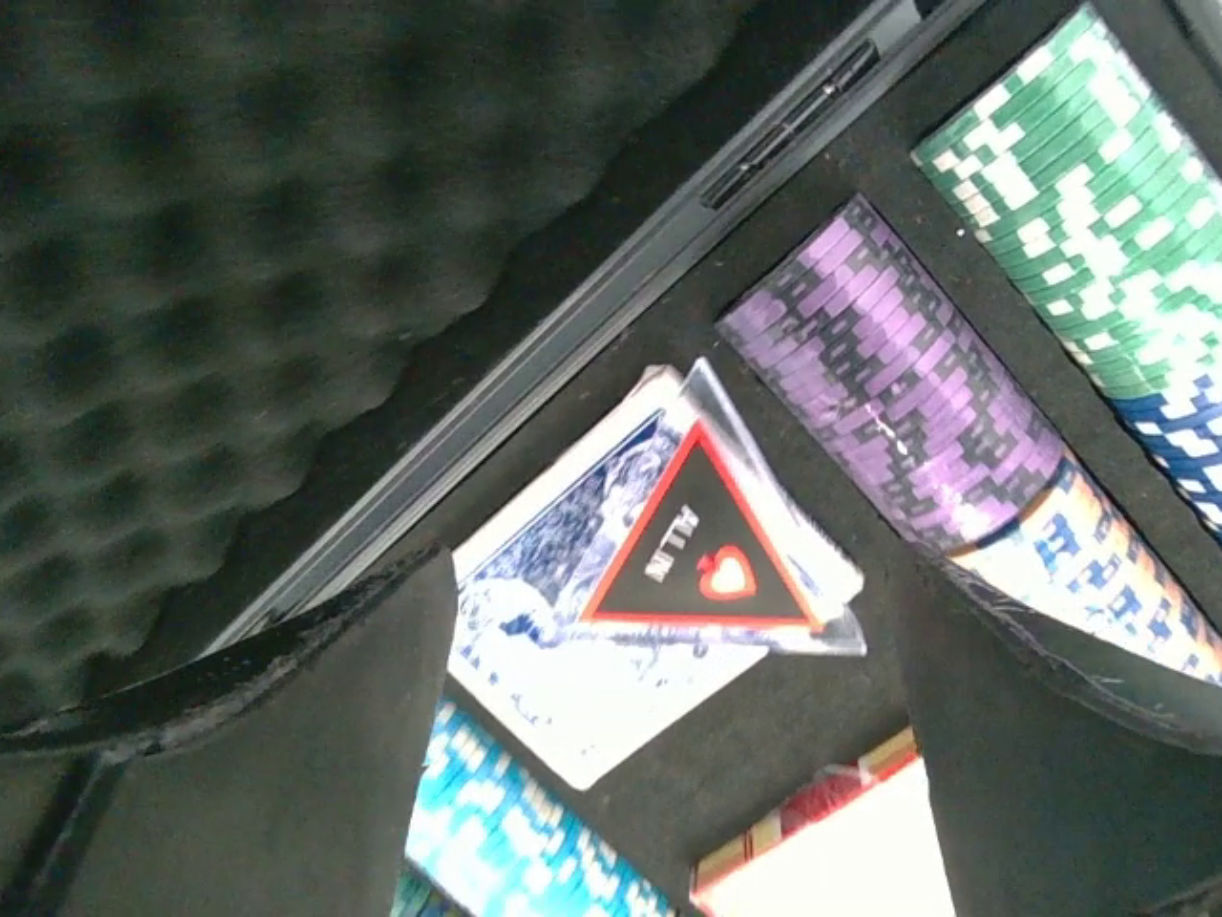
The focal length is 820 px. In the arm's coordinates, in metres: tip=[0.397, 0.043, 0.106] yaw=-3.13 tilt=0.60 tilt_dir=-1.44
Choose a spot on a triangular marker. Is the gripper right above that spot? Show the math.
Triangular marker: pixel (699, 574)
Spot straight below the gripper: (683, 503)
Gap right in the image ≈ 0.004 m
Gap up in the image ≈ -0.017 m
Image right, in the arm's axes = (cos(yaw), sin(yaw)) = (cos(-3.13), sin(-3.13)) = (-1.000, -0.012)
Image up, in the arm's axes = (-sin(yaw), cos(yaw)) = (0.012, -1.000)
Move = gap right × image right + gap up × image up = 0.004 × (-1.000, -0.012) + (-0.017) × (0.012, -1.000) = (-0.004, 0.017) m
Goal = tip + move = (0.397, 0.043) + (-0.004, 0.017) = (0.393, 0.060) m
Length of the move = √((-0.004)² + 0.017²) = 0.017 m
Lined up (within 0.02 m)? 0.017 < 0.02, so yes
